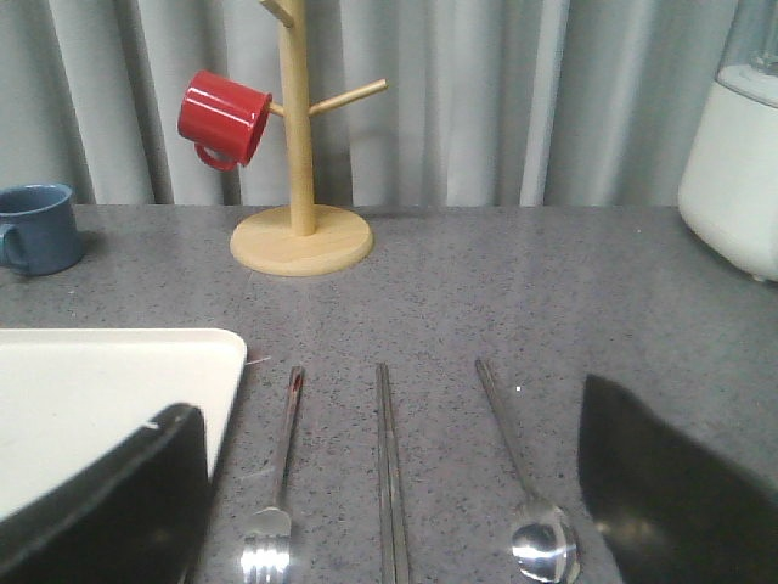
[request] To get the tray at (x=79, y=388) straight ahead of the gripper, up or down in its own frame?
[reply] Down.
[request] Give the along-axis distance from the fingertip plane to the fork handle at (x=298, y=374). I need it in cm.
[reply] 29.6 centimetres.
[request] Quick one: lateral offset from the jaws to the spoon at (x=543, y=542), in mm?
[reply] Right by 83 millimetres.
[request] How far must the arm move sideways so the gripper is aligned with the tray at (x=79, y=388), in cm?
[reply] Left by 22.4 centimetres.
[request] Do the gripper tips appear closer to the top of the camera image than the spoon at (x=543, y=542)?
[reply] Yes.
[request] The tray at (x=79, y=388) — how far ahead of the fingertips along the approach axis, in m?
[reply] 0.276 metres.
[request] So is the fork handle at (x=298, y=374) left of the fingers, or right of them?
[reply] Left.
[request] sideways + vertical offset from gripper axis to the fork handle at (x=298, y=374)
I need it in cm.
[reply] Left by 7.0 centimetres; down by 15.4 centimetres.
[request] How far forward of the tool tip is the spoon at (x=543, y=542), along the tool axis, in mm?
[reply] 163 millimetres.
